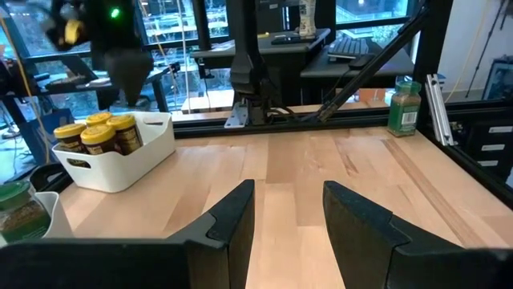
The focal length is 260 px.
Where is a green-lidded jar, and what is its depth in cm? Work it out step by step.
Position in the image: (405, 104)
Endpoints: (399, 136), (409, 81)
Apparent span = √((409 - 399)² + (136 - 81)²) = 56 px
True span ≈ 11.0 cm
Distance = focal length × true span / apparent span = 260 × 11.0 / 56 = 51.1 cm
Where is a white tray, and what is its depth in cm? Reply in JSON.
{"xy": [116, 169], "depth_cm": 44.3}
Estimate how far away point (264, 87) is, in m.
0.575
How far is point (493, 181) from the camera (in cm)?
38.0
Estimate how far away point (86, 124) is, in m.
0.459
